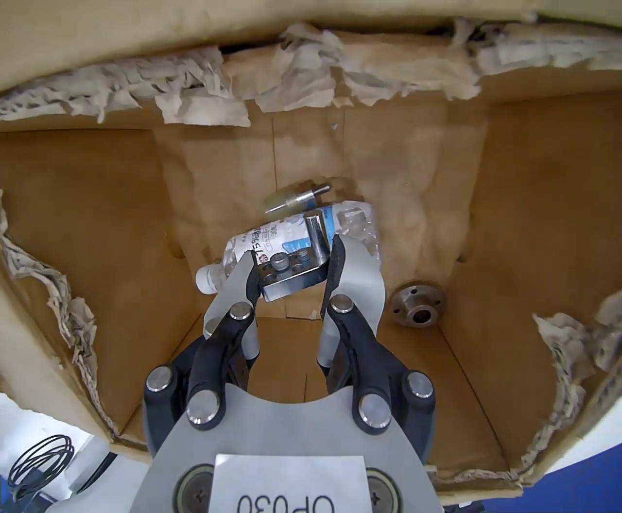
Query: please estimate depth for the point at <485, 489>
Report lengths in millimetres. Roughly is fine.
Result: 148 mm
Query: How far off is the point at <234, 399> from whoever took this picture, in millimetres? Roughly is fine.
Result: 63 mm
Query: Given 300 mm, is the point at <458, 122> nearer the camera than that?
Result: Yes
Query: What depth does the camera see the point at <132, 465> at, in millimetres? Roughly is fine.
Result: 308 mm
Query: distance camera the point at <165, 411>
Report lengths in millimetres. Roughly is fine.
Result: 63 mm
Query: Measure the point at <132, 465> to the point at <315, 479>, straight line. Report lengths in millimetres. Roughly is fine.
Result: 423 mm
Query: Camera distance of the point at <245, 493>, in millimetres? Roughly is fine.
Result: 48 mm
